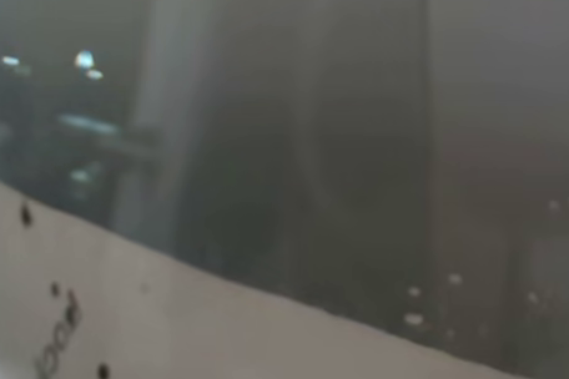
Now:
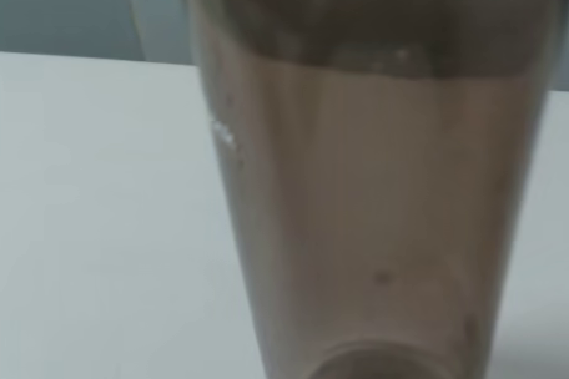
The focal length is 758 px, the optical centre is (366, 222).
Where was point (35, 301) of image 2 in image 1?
out of view
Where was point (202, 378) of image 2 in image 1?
out of view
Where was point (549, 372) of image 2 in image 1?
out of view
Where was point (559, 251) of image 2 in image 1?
out of view
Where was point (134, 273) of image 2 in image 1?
out of view
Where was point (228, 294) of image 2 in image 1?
out of view
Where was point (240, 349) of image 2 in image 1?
out of view
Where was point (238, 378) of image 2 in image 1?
out of view
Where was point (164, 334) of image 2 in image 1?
out of view
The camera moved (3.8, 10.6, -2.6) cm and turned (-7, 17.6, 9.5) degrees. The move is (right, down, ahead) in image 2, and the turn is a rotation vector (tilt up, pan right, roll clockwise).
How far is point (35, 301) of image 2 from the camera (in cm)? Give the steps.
Same point in image 1: out of view, so can't triangulate
Estimated depth ~ 28.8 cm
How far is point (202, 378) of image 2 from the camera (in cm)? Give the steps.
Same point in image 1: out of view, so can't triangulate
Estimated depth ~ 26.6 cm
